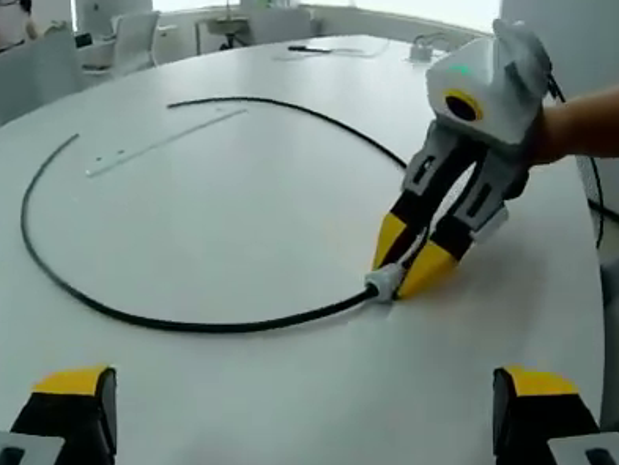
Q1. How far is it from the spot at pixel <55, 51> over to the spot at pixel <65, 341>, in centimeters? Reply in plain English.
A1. The real-world distance between the spot at pixel <55, 51> and the spot at pixel <65, 341> is approximately 98.7 cm.

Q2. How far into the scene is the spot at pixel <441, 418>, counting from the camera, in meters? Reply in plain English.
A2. The spot at pixel <441, 418> sits 0.165 m from the camera.

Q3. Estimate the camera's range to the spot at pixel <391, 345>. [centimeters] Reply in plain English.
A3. The spot at pixel <391, 345> appears at a camera distance of 20.7 cm.

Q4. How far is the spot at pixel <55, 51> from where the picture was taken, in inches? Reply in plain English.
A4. Along the camera's viewing axis, the spot at pixel <55, 51> is 26.5 in out.

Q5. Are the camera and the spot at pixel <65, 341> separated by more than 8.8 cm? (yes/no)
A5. yes

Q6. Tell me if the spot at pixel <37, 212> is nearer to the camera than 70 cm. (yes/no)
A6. yes

